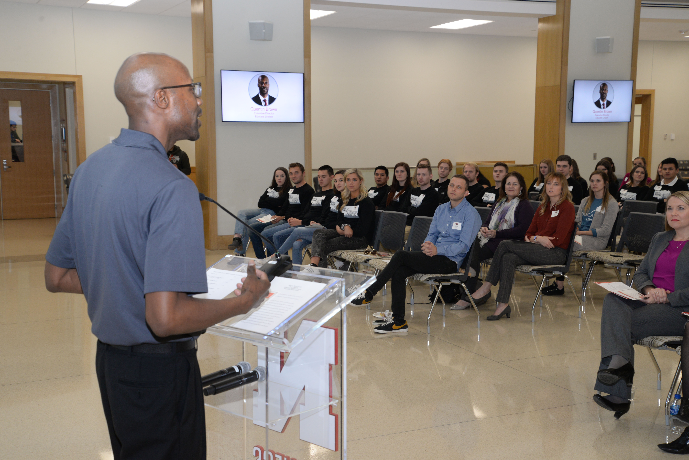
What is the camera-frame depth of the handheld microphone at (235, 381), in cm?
195.5
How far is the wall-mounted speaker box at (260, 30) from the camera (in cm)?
801.6
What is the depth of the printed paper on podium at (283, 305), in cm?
180.3
